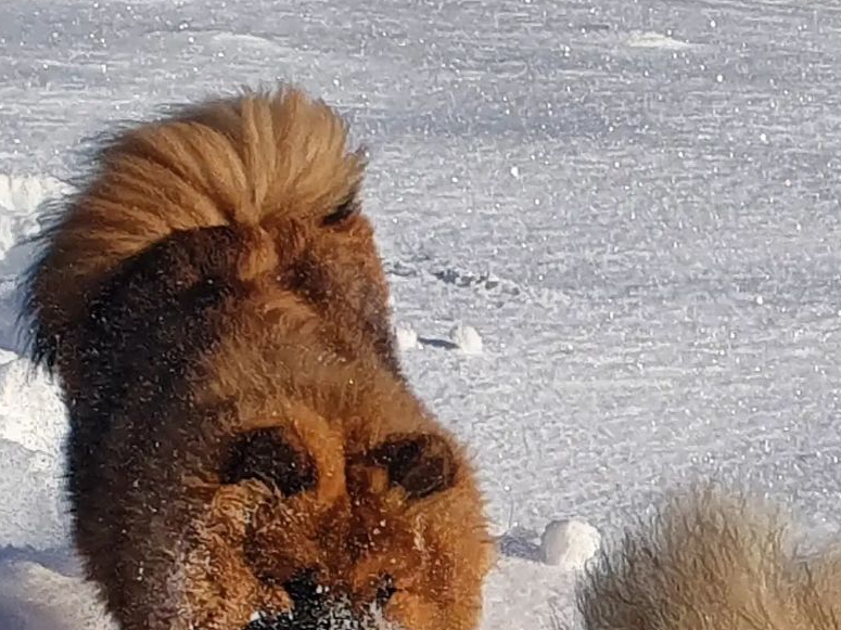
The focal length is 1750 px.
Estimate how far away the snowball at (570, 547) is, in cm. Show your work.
Endpoints: (539, 544), (599, 544)
True size ~ 17.9 cm
Size in pixels = 599 - 539 = 60 px
Distance = focal length * true size / size in pixels = 1750 * 17.9 / 60 = 522.1 cm
